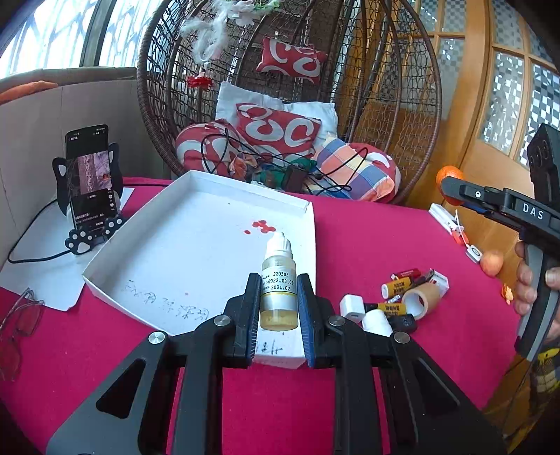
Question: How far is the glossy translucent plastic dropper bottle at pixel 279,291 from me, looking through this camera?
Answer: Looks like 107mm.

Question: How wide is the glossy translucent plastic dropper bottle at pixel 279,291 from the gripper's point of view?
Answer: About 18mm, judging by the image.

